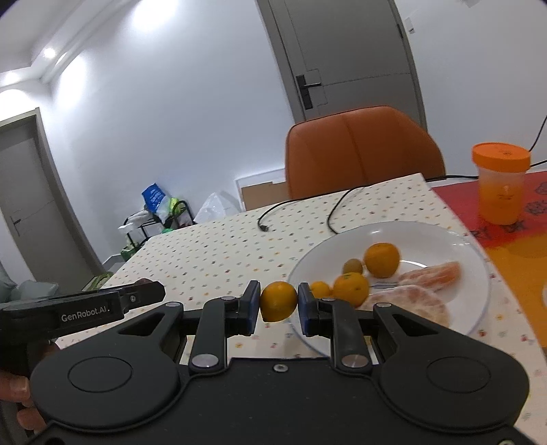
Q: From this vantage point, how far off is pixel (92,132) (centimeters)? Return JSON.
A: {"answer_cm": 179.1}
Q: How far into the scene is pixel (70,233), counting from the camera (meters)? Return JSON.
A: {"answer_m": 2.090}
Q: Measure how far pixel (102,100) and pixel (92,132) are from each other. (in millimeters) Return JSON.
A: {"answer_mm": 338}
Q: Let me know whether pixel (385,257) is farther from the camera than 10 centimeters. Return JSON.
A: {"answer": true}
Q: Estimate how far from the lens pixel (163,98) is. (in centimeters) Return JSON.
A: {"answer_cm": 161.2}
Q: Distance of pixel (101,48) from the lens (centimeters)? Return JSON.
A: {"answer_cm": 140.2}
